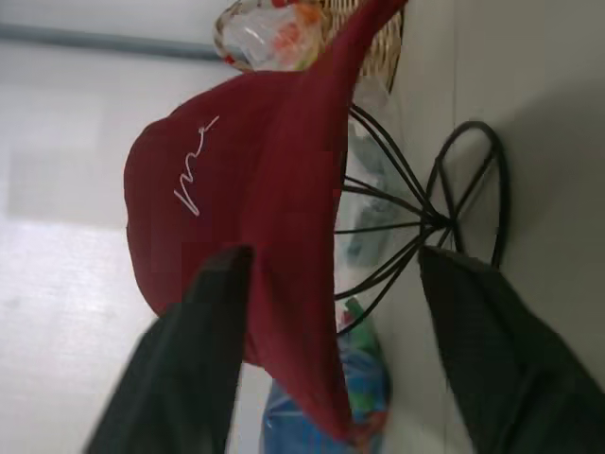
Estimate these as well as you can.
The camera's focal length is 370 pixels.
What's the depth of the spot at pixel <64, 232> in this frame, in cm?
78.3 cm
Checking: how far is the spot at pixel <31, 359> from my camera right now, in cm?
74.3 cm
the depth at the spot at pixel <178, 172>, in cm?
17.6 cm
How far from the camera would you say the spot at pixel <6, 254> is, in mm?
775 mm
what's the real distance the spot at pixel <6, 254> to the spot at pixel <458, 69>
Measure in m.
0.914 m
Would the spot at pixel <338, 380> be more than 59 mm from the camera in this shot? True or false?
True
